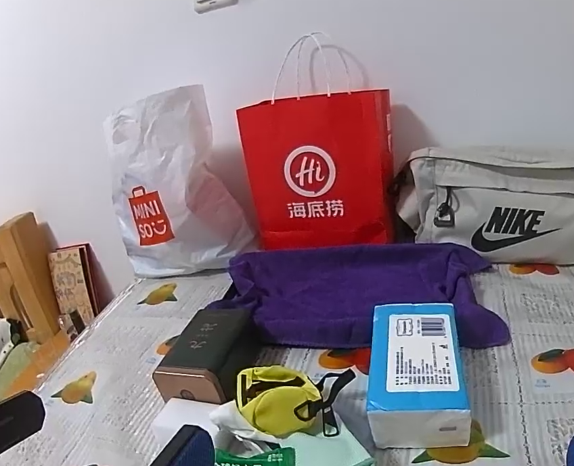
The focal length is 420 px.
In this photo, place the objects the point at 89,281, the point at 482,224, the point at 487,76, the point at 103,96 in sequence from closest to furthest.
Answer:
the point at 482,224 → the point at 487,76 → the point at 103,96 → the point at 89,281

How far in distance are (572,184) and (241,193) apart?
24.12 inches

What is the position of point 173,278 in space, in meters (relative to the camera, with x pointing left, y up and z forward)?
(0.214, -0.078, 0.760)

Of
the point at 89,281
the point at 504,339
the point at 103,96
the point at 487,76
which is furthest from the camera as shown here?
the point at 89,281

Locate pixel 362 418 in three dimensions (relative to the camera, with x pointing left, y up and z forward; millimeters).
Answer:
(-70, -182, 377)

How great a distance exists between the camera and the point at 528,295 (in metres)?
0.508

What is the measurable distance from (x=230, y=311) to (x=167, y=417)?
15.3cm

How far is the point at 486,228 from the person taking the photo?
1.916 ft

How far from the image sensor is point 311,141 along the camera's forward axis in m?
0.651

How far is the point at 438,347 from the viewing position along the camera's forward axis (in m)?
0.367

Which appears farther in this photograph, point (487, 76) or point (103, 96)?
point (103, 96)

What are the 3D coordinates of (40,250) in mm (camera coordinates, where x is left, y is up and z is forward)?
(710, -13, 1044)

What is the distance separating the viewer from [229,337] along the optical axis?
449 millimetres

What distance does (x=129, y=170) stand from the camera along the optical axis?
26.71 inches

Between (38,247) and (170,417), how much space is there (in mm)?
893

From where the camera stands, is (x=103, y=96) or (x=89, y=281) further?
(x=89, y=281)

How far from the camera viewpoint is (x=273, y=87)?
76.2cm

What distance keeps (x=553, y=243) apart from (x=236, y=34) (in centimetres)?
67.7

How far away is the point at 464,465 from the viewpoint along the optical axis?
294 mm

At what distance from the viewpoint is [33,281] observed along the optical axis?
3.328ft

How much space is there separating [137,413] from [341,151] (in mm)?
469

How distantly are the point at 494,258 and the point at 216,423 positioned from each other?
48.1 centimetres

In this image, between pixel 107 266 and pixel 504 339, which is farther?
pixel 107 266
